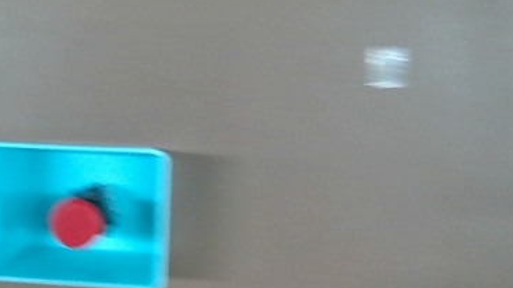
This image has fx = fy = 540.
> Is the red button less than 1.8 centimetres wide?
(1) Yes
(2) No
(2)
> Pick right or left: which way should the red button move to be centred horizontally in this photo?
(1) right
(2) left
(1)
